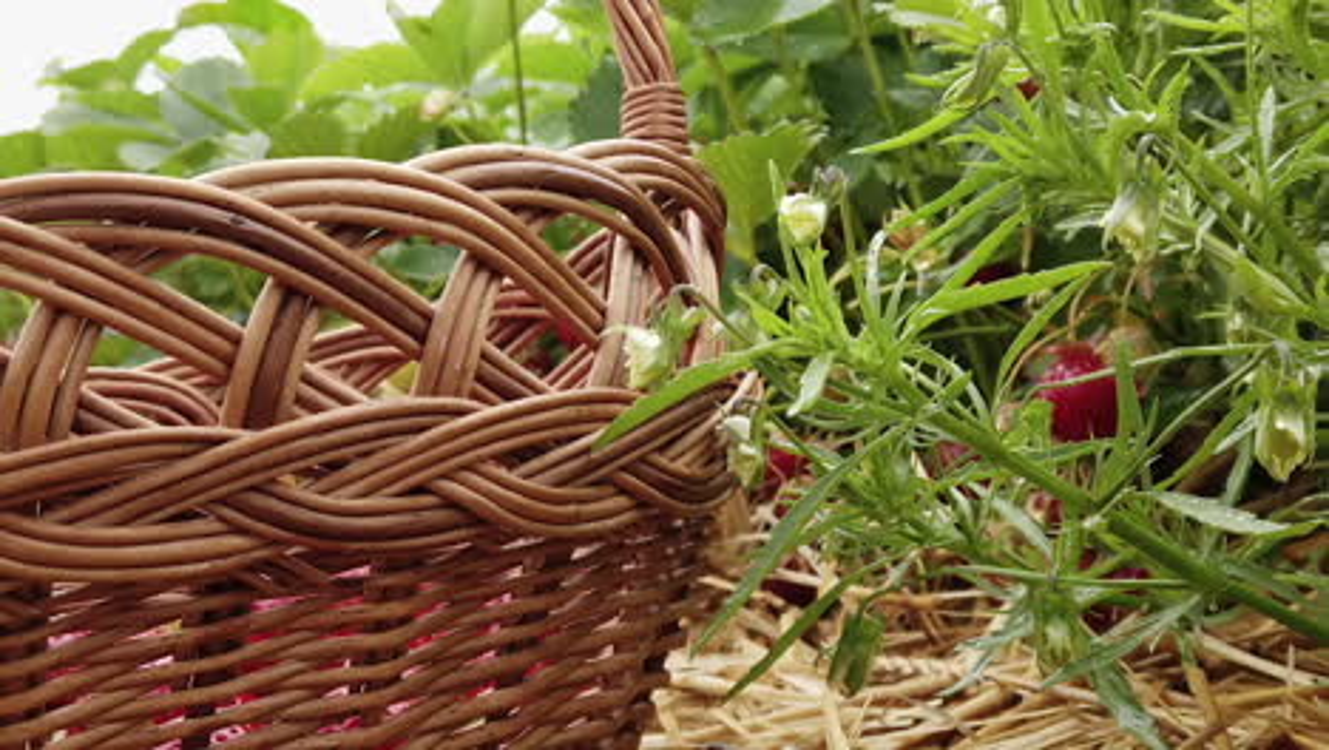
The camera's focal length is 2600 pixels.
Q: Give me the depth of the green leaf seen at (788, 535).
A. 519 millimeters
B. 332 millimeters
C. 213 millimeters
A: A
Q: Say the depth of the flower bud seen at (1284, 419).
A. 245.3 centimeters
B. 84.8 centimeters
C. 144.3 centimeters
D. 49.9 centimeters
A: D
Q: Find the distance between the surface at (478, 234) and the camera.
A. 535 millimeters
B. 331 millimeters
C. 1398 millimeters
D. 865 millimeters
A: A
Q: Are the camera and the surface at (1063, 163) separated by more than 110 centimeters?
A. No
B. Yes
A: A
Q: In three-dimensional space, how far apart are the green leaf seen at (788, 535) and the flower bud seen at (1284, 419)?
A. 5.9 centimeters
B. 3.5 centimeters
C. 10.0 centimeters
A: C
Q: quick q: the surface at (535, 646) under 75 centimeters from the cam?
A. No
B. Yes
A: B
